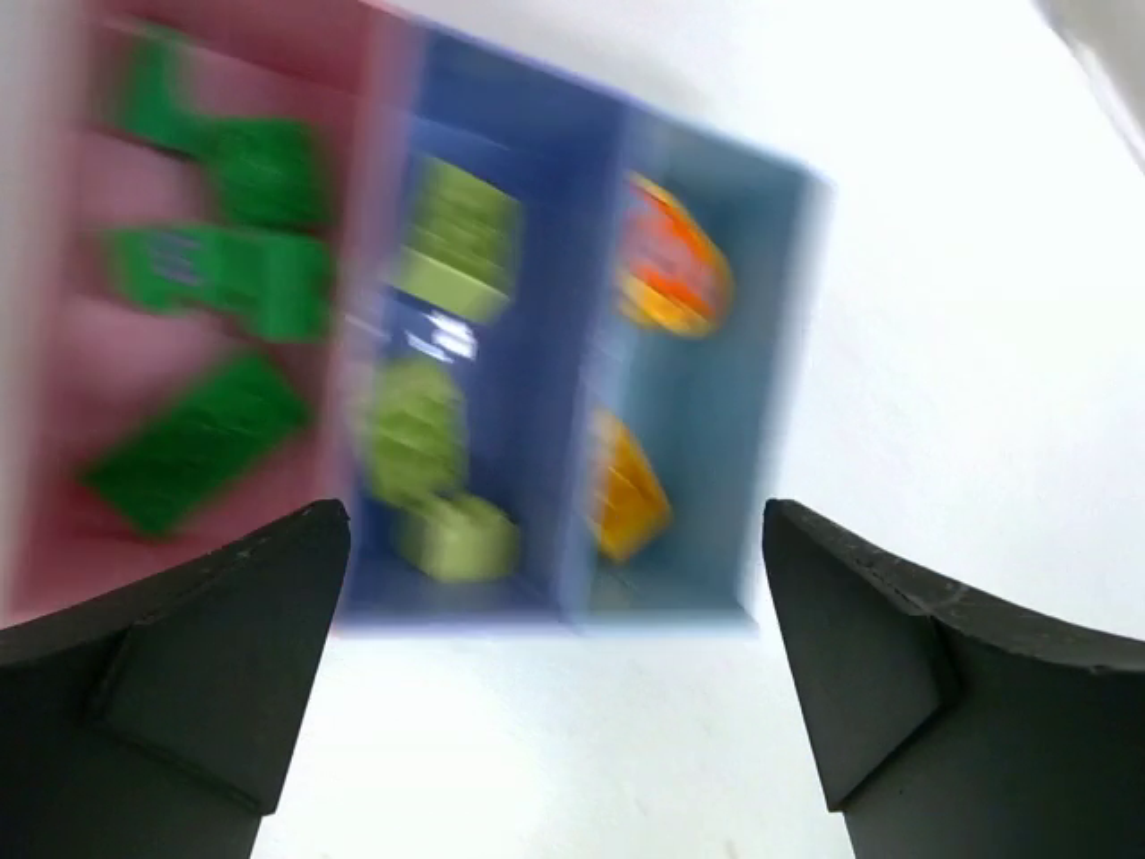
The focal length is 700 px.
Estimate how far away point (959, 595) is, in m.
0.090
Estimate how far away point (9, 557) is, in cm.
18.7
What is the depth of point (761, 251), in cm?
26.8
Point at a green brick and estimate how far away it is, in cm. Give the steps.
Position in the image: (240, 410)
Edge pixels: (116, 509), (283, 378)
Span in the image = √((283 - 116)² + (509 - 378)²) = 212 px
Physical span ≈ 6.4 cm
Distance = focal length · physical span / span in the image = 700 · 6.4 / 212 = 21.1 cm
